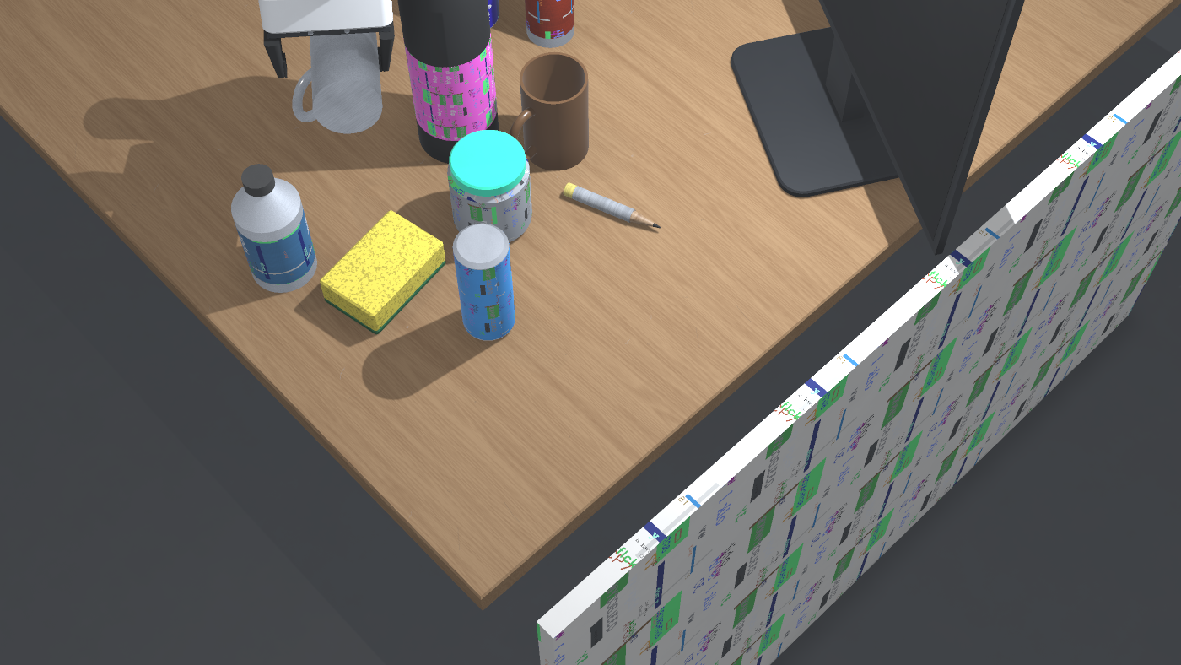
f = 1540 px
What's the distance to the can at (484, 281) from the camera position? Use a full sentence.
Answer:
The z-distance from the camera to the can at (484, 281) is 146 cm.
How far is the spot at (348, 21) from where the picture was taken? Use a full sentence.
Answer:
The distance from the camera to the spot at (348, 21) comes out to 144 cm.
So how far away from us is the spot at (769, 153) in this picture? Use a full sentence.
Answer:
Seen from the camera, the spot at (769, 153) lies at a depth of 166 cm.
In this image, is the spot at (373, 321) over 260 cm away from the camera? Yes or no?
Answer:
no
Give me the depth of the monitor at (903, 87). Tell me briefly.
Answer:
The monitor at (903, 87) sits 145 cm from the camera.
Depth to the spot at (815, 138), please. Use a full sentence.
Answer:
The photo places the spot at (815, 138) at a depth of 167 cm.
